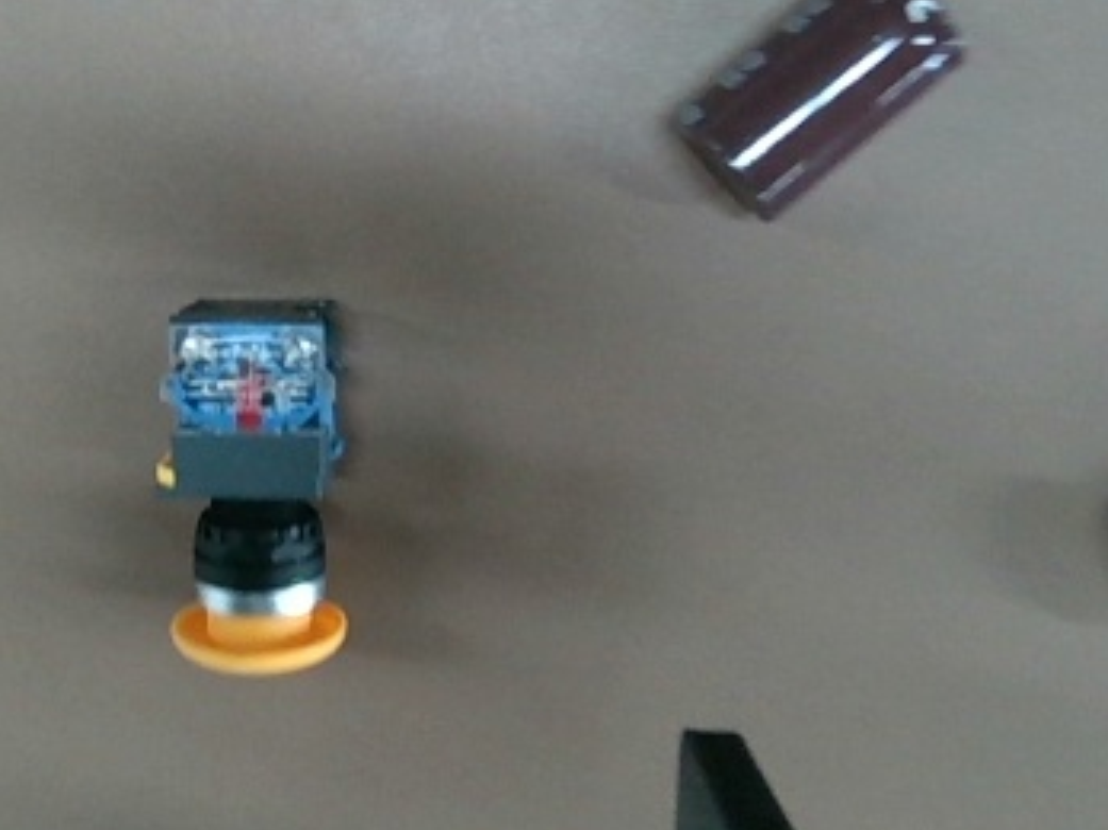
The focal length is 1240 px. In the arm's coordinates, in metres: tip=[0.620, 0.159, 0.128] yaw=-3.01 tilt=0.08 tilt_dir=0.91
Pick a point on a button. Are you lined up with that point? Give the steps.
Button: at (247, 467)
Where the gripper would land: (386, 466)
Offset right in the picture ≈ -0.027 m
Offset up in the picture ≈ 0.009 m
Picture right, in the arm's axes = (cos(yaw), sin(yaw)) = (cos(-3.01), sin(-3.01)) = (-0.991, -0.131)
Picture up, in the arm's axes = (-sin(yaw), cos(yaw)) = (0.131, -0.991)
Move = offset right * picture right + offset up * picture up = -0.027 * (-0.991, -0.131) + 0.009 * (0.131, -0.991) = (0.028, -0.005) m
Target = tip + move = (0.620, 0.159) + (0.028, -0.005) = (0.648, 0.154) m
Distance to move = sqrt(0.028^2 + (-0.005)^2) = 0.028 m
Lined up (within 0.02 m)? 0.028 >= 0.02, so no
